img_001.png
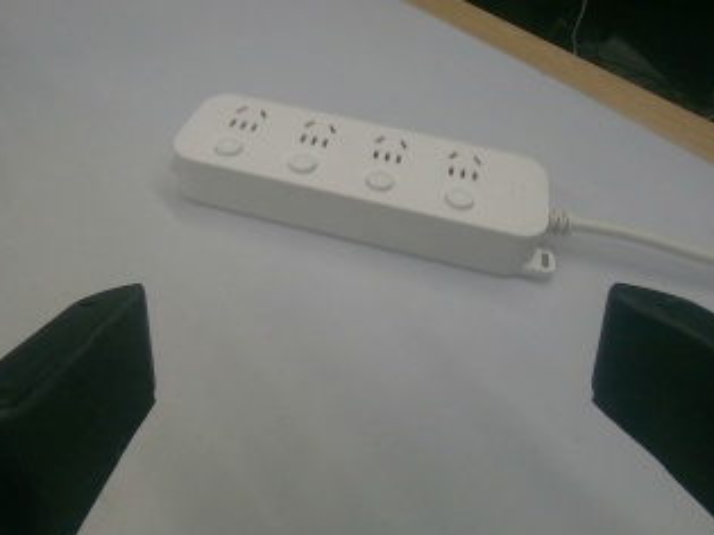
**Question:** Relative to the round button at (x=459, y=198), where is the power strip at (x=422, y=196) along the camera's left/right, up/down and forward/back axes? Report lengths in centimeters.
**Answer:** left 1.8, up 0.1, forward 0.2

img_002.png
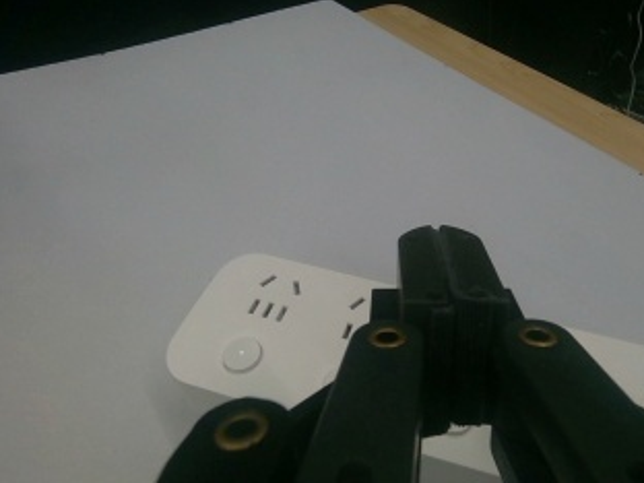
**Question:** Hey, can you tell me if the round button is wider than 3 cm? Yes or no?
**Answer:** no

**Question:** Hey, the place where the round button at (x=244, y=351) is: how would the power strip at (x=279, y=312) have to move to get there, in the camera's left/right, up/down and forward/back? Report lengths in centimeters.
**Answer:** left 1.0, down 1.3, back 1.5

